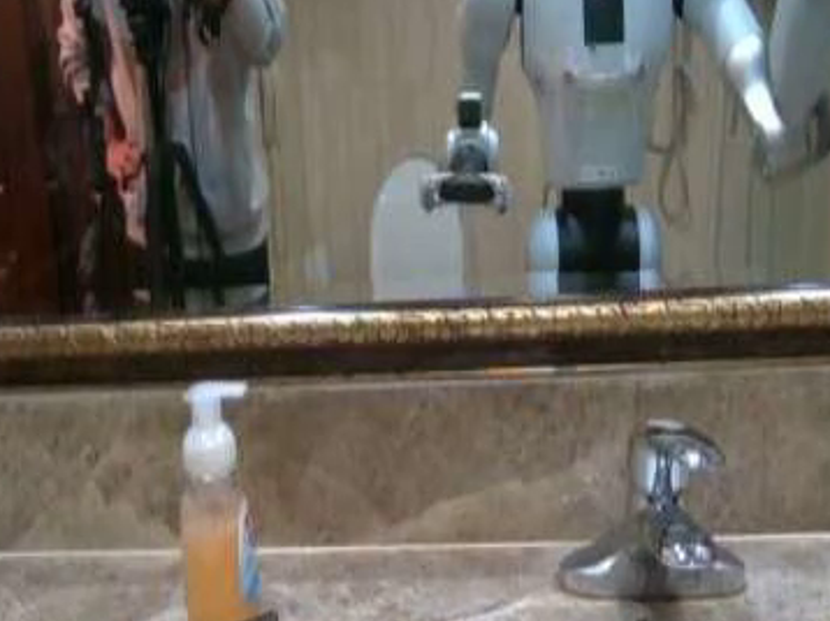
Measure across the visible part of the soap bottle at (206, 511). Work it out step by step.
True size ~ 4.4 cm
Opposite edges: (183, 513), (247, 508)
Size in the image = sqrt((247 - 183)**2 + (513 - 508)**2) = 64 px
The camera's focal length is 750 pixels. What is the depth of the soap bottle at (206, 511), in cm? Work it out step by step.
Depth = focal length * true size / size in the image = 750 * 4.4 / 64 = 51.6 cm
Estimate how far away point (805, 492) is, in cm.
58.2
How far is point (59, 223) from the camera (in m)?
1.712
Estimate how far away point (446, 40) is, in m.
2.466
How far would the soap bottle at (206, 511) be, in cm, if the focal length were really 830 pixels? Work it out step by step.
Depth = focal length * true size / size in the image = 830 * 4.4 / 64 = 57.1 cm
